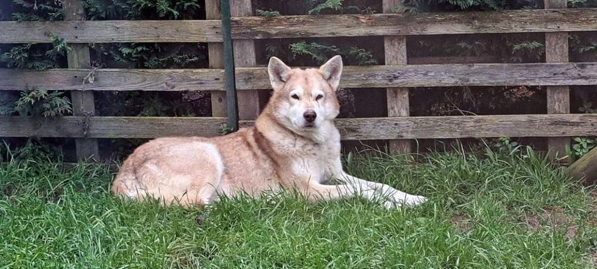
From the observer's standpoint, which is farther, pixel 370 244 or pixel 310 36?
pixel 310 36

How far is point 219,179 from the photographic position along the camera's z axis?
205 inches

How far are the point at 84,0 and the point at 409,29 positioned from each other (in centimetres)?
284

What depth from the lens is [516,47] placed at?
225 inches

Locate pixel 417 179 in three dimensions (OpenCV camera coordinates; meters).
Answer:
(0.96, 0.37, 5.44)

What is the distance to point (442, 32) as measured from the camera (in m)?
5.59

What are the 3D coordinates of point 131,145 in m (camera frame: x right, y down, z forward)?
(-1.58, 0.11, 6.36)

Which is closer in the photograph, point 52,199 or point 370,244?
point 370,244

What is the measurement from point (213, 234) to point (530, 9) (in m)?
3.22

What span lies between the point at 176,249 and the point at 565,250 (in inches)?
91.6

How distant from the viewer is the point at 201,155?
5.23 m

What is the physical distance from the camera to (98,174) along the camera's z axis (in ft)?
19.4

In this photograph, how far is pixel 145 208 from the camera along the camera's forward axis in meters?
4.70

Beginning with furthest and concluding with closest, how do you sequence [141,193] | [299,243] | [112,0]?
[112,0], [141,193], [299,243]

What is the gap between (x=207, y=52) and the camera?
6195 mm

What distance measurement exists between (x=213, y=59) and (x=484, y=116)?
2.40 m

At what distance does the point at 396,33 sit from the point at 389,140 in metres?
0.98

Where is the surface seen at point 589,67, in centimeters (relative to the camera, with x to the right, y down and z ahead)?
(240, -55, 557)

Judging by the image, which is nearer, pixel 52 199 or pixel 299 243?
pixel 299 243

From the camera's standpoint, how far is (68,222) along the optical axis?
4457mm

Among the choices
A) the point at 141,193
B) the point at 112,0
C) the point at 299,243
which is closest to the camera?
the point at 299,243

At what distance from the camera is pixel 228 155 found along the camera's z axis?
5.37 m

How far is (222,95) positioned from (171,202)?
1.46m
